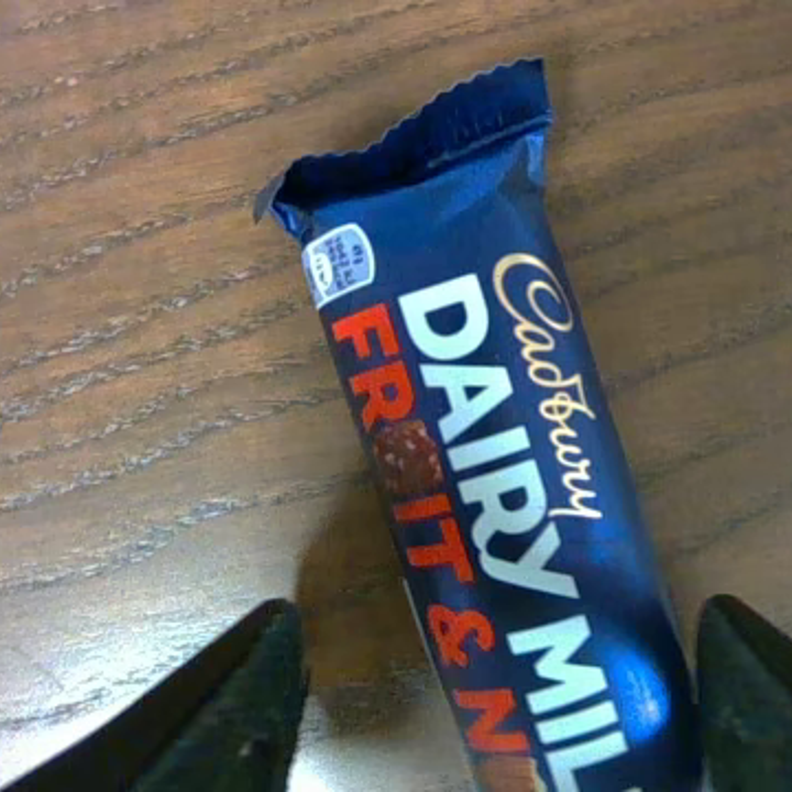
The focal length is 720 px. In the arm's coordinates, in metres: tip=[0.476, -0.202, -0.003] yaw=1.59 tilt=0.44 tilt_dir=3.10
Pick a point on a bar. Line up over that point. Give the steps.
Bar: at (474, 419)
Spot straight below the gripper: (487, 654)
Offset right in the image ≈ -0.001 m
Offset up in the image ≈ 0.032 m
Image right, in the arm's axes = (cos(yaw), sin(yaw)) = (cos(1.59), sin(1.59)) = (-0.019, 1.000)
Image up, in the arm's axes = (-sin(yaw), cos(yaw)) = (-1.000, -0.019)
Move = offset right × image right + offset up × image up = -0.001 × (-0.019, 1.000) + 0.032 × (-1.000, -0.019) = (-0.032, -0.002) m
Goal = tip + move = (0.476, -0.202) + (-0.032, -0.002) = (0.444, -0.204) m
Length of the move = √((-0.032)² + (-0.002)²) = 0.032 m
Lined up to begin with (within 0.02 m)? 0.032 ≥ 0.02, so no
